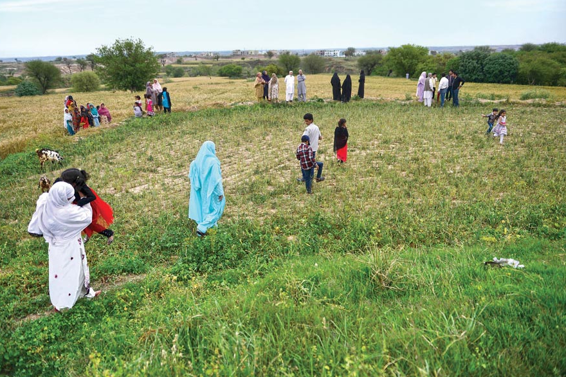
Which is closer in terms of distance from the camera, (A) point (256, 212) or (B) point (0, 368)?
(B) point (0, 368)

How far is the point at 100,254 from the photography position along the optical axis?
19.5 ft

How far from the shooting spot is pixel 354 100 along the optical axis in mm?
20904

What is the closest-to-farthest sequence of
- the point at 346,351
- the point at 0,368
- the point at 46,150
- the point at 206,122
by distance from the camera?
the point at 346,351 → the point at 0,368 → the point at 46,150 → the point at 206,122

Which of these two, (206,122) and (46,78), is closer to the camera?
(206,122)

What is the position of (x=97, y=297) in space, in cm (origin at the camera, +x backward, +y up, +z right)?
(-481, -154, -262)

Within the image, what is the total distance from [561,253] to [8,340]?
730cm

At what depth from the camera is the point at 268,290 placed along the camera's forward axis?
4.30 metres

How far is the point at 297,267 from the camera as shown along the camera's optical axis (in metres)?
5.00

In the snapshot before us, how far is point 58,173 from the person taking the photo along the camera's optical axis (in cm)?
1098

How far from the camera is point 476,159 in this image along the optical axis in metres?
9.80

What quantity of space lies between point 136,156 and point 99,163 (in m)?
1.22

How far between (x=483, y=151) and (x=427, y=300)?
8549 millimetres

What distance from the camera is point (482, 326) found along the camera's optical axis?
3154mm

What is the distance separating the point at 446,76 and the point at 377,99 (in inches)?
167

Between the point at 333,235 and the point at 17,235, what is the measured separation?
6344 millimetres

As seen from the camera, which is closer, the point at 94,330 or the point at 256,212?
the point at 94,330

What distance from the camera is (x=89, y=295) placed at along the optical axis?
477cm

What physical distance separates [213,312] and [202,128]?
12639 millimetres

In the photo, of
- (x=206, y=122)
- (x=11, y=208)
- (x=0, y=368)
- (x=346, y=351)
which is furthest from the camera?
(x=206, y=122)

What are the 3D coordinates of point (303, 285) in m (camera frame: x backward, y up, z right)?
(-4.37, -1.24, 0.27)

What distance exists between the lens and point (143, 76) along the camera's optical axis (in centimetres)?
4237

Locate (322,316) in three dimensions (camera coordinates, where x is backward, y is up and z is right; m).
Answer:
(-3.64, -1.36, 0.42)
